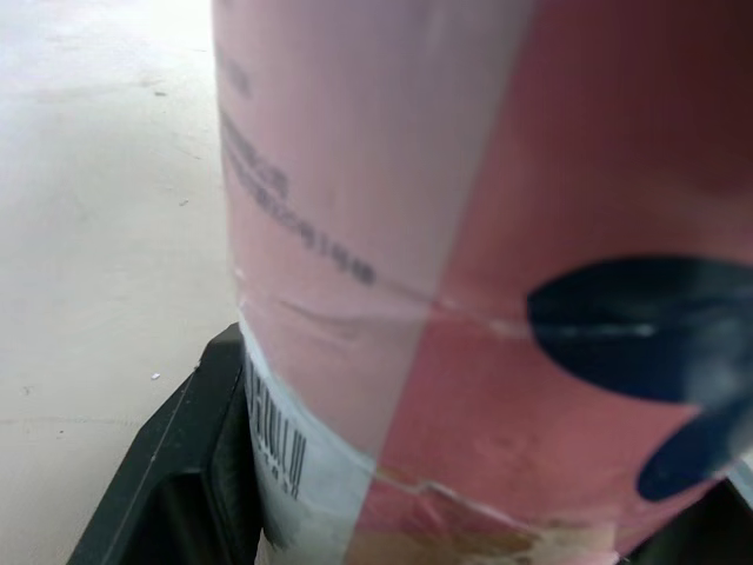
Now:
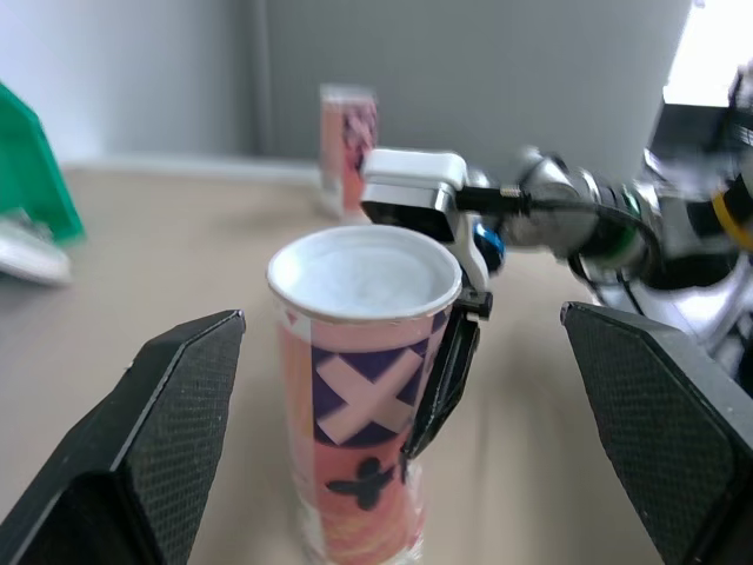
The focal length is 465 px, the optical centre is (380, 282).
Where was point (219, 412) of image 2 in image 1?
on the gripper
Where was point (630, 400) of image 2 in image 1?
on the gripper
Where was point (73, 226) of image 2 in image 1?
out of view
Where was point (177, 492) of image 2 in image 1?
on the gripper
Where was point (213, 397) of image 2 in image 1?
on the gripper
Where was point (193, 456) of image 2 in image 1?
on the gripper
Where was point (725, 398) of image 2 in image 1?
on the gripper
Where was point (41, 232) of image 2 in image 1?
out of view
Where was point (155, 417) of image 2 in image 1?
on the gripper
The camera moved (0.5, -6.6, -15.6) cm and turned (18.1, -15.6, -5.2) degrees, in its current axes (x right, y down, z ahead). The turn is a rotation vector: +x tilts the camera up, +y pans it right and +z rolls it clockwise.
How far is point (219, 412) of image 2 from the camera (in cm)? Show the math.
In image 1: it moves with the camera, so can't triangulate
Depth ≈ 8.6 cm
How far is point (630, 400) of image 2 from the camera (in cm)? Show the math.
In image 1: it moves with the camera, so can't triangulate
Depth ≈ 7.8 cm
